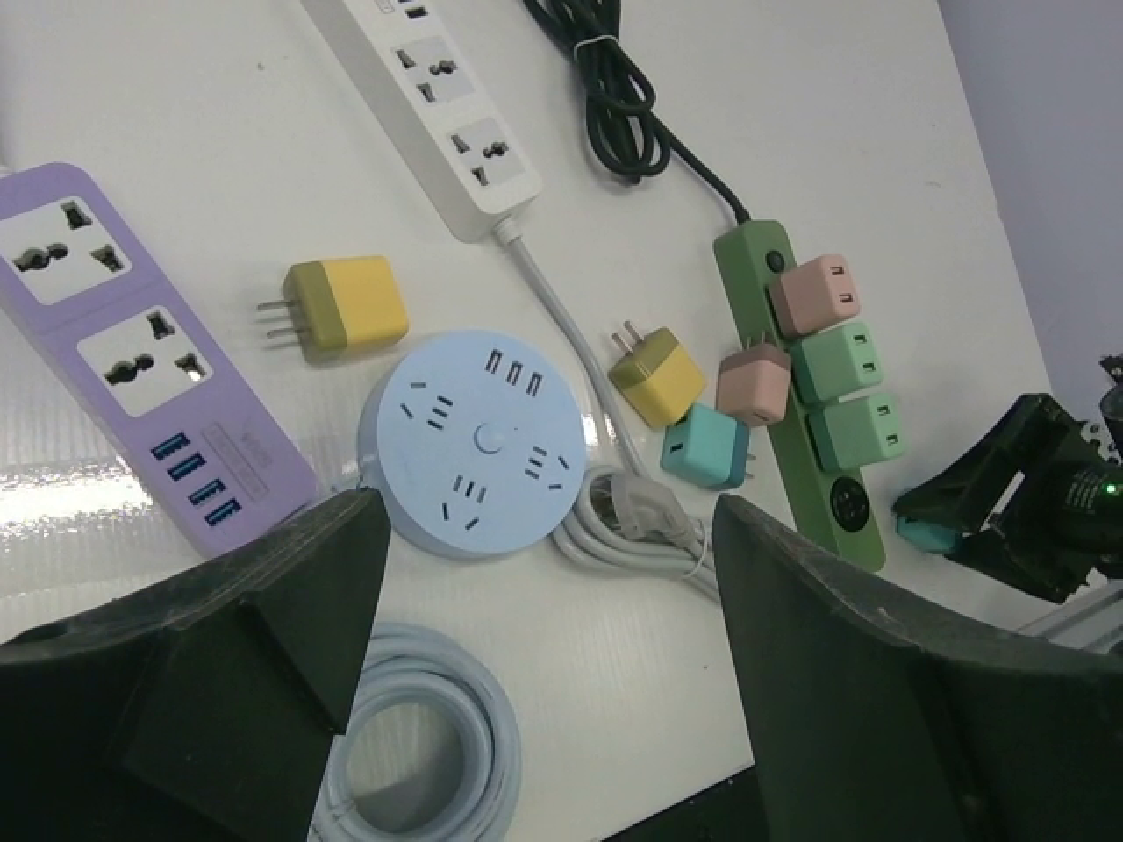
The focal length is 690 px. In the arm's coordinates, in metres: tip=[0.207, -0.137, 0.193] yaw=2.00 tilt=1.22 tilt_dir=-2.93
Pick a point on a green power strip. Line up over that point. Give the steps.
Green power strip: at (829, 500)
Where the gripper would land: (344, 558)
Offset right in the picture ≈ 0.291 m
Offset up in the picture ≈ 0.050 m
Picture right, in the arm's axes = (cos(yaw), sin(yaw)) = (cos(2.00), sin(2.00)) = (-0.416, 0.909)
Picture up, in the arm's axes = (-sin(yaw), cos(yaw)) = (-0.909, -0.416)
Move = offset right · picture right + offset up · picture up = 0.291 · (-0.416, 0.909) + 0.050 · (-0.909, -0.416) = (-0.167, 0.244) m
Goal = tip + move = (0.207, -0.137) + (-0.167, 0.244) = (0.040, 0.107) m
Length of the move = √((-0.167)² + 0.244²) = 0.296 m
Lined up before the move (within 0.02 m)? 0.296 ≥ 0.02, so no
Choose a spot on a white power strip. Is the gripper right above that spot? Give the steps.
White power strip: at (392, 44)
Where the gripper would land: (344, 558)
Offset right in the picture ≈ -0.010 m, after correcting for the viewing angle (in raw pixels, the point is right of the landing spot)
Offset up in the picture ≈ 0.251 m
Picture right, in the arm's axes = (cos(yaw), sin(yaw)) = (cos(2.00), sin(2.00)) = (-0.416, 0.909)
Picture up, in the arm's axes = (-sin(yaw), cos(yaw)) = (-0.909, -0.416)
Move = offset right · picture right + offset up · picture up = -0.010 · (-0.416, 0.909) + 0.251 · (-0.909, -0.416) = (-0.224, -0.114) m
Goal = tip + move = (0.207, -0.137) + (-0.224, -0.114) = (-0.017, -0.251) m
Length of the move = √((-0.224)² + (-0.114)²) = 0.251 m
Lined up (within 0.02 m)? 0.251 ≥ 0.02, so no
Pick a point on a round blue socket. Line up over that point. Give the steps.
Round blue socket: at (469, 430)
Where the gripper would land: (344, 558)
Offset right in the picture ≈ 0.045 m
Offset up in the picture ≈ 0.059 m
Picture right, in the arm's axes = (cos(yaw), sin(yaw)) = (cos(2.00), sin(2.00)) = (-0.416, 0.909)
Picture up, in the arm's axes = (-sin(yaw), cos(yaw)) = (-0.909, -0.416)
Move = offset right · picture right + offset up · picture up = 0.045 · (-0.416, 0.909) + 0.059 · (-0.909, -0.416) = (-0.072, 0.016) m
Goal = tip + move = (0.207, -0.137) + (-0.072, 0.016) = (0.135, -0.121) m
Length of the move = √((-0.072)² + 0.016²) = 0.074 m
Lined up before the move (within 0.02 m)? 0.074 ≥ 0.02, so no
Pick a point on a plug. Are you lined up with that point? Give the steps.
Plug: at (657, 376)
Where the gripper would land: (344, 558)
Offset right in the picture ≈ 0.157 m
Offset up in the picture ≈ 0.107 m
Picture right, in the arm's axes = (cos(yaw), sin(yaw)) = (cos(2.00), sin(2.00)) = (-0.416, 0.909)
Picture up, in the arm's axes = (-sin(yaw), cos(yaw)) = (-0.909, -0.416)
Move = offset right · picture right + offset up · picture up = 0.157 · (-0.416, 0.909) + 0.107 · (-0.909, -0.416) = (-0.163, 0.098) m
Goal = tip + move = (0.207, -0.137) + (-0.163, 0.098) = (0.044, -0.039) m
Length of the move = √((-0.163)² + 0.098²) = 0.190 m
Lined up (within 0.02 m)? 0.190 ≥ 0.02, so no
